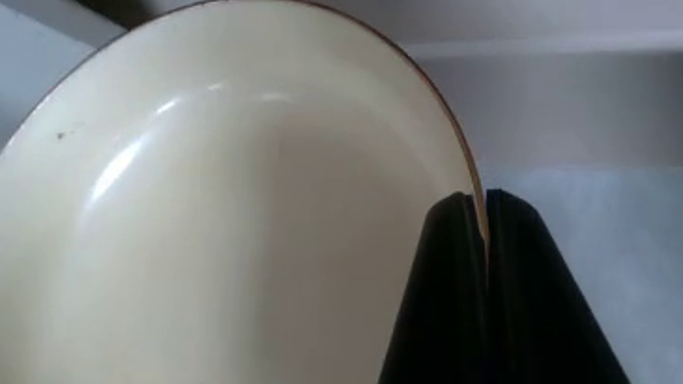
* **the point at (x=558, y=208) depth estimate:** 64.7 centimetres
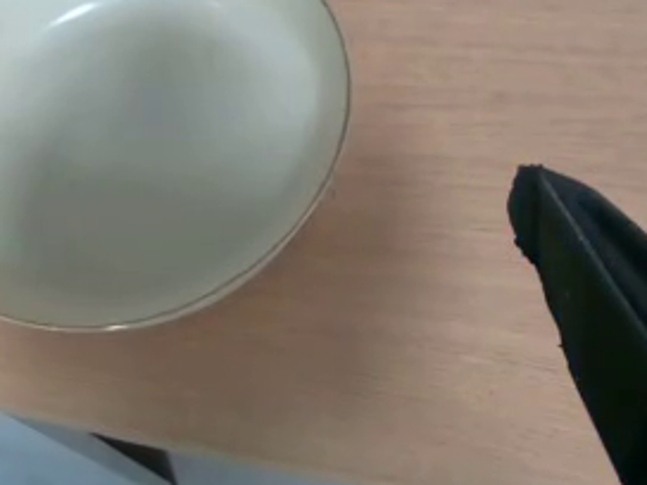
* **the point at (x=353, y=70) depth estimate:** 24.9 centimetres
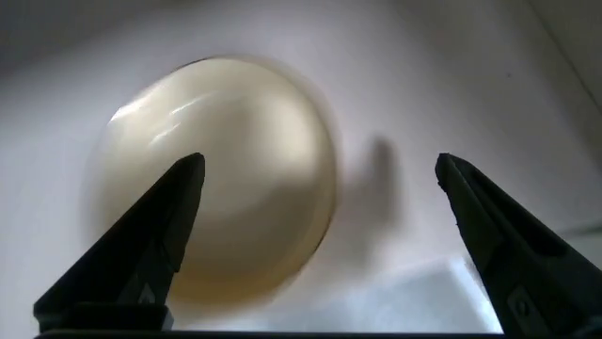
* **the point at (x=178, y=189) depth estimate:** 9.6 centimetres
